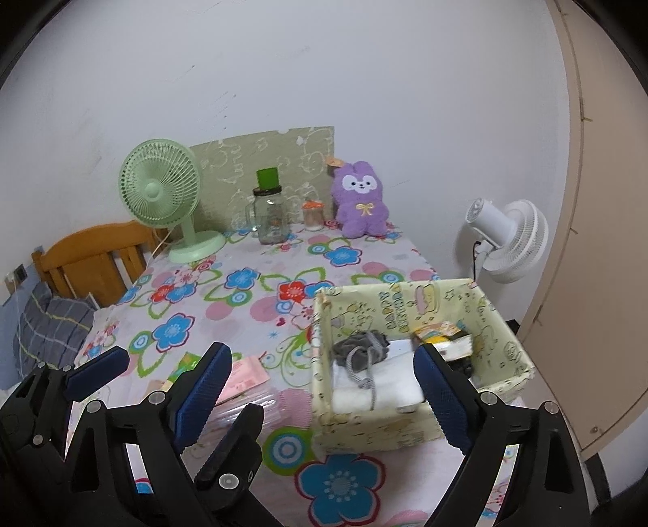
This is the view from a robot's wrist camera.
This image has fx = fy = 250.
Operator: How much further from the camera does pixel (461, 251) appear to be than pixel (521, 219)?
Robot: Roughly 27.7 centimetres farther from the camera.
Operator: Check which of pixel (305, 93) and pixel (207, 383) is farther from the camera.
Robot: I think pixel (305, 93).
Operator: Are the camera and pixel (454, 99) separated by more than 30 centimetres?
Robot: Yep.
